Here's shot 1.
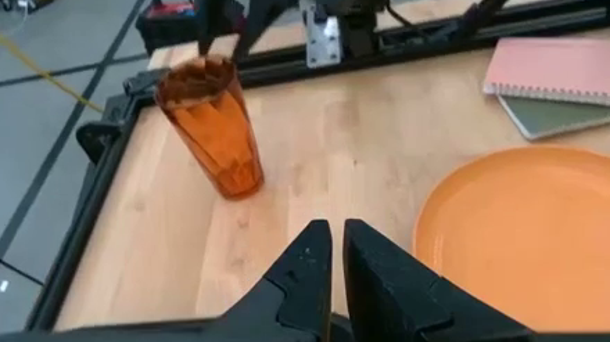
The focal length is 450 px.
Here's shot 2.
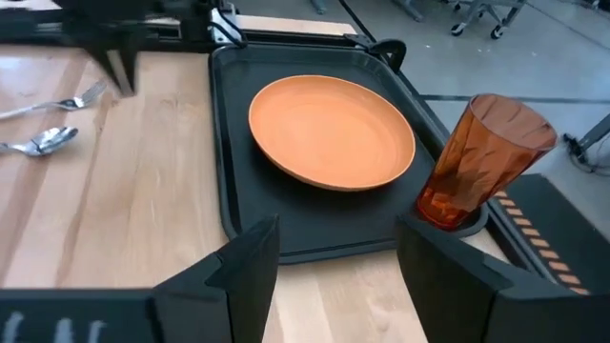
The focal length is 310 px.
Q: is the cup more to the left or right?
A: Right
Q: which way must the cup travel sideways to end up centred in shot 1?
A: Right
